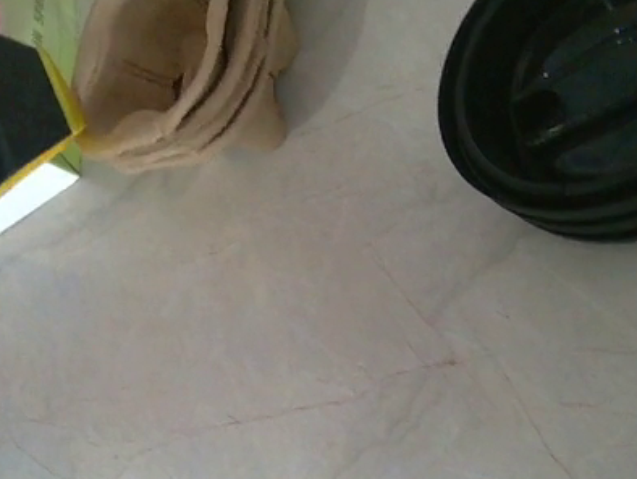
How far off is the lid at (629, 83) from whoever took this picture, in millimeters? 185 mm
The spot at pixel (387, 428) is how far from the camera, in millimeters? 224 mm
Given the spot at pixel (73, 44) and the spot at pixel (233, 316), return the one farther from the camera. the spot at pixel (73, 44)
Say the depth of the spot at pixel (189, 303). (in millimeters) 296 mm
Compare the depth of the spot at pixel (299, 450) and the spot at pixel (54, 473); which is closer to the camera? the spot at pixel (299, 450)
